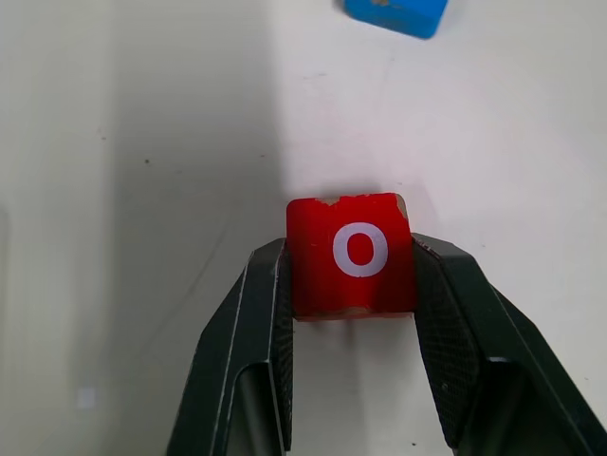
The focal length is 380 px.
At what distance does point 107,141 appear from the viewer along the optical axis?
122 mm

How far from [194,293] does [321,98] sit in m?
0.074

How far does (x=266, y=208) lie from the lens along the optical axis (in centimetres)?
11.5

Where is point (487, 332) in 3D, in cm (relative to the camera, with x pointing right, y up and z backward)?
(3.2, -1.8, -6.2)

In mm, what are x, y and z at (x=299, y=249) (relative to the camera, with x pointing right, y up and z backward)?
(0, -6, -96)

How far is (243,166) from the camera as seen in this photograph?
0.120m

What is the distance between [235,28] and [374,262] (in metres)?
0.097

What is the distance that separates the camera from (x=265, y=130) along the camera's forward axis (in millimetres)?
123

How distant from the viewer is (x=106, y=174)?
0.119m

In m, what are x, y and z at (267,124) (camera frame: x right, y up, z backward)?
(-0.010, 0.034, -0.123)

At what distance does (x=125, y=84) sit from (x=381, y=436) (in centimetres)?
13.4

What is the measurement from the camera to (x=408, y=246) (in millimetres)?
93

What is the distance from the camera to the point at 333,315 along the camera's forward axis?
9.1 centimetres

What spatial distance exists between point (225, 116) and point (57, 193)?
0.192ft

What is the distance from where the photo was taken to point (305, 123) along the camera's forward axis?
0.123m

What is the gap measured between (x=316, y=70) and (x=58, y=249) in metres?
0.100

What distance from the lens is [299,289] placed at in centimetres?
9.2

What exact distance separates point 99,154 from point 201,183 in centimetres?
3.6
